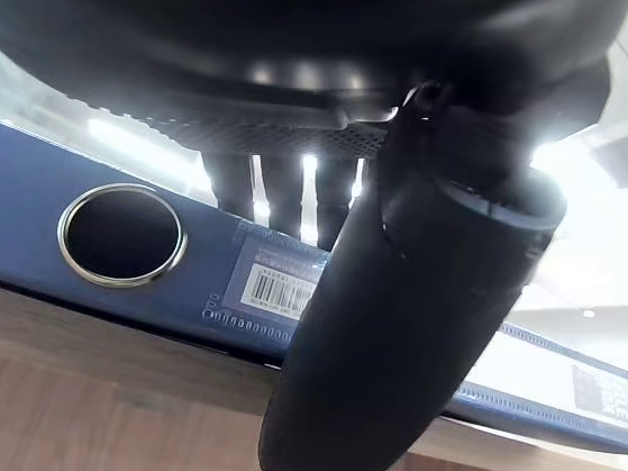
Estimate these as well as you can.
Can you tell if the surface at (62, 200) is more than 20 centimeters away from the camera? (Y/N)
N
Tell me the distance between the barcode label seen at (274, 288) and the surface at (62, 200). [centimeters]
6.2 centimeters
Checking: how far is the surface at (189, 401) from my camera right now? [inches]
4.2 inches
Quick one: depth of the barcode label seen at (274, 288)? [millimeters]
97 millimeters
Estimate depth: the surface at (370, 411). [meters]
0.059 meters
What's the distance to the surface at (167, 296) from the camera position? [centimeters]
9.3 centimeters
